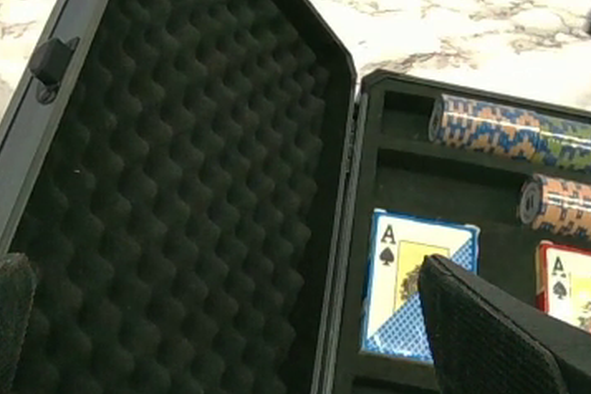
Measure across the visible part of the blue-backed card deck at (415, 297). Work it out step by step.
True size ≈ 8.7 cm
Edges: (406, 356), (428, 220)
Apparent size = √((428 - 406)² + (356 - 220)²) = 138 px
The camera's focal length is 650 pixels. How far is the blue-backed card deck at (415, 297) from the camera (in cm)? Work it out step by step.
Depth = focal length × true size / apparent size = 650 × 8.7 / 138 = 41.0 cm
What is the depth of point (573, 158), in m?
0.439
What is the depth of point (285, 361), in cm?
36.7
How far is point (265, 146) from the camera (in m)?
0.400
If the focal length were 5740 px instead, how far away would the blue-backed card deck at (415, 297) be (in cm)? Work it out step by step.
Depth = focal length × true size / apparent size = 5740 × 8.7 / 138 = 361.9 cm
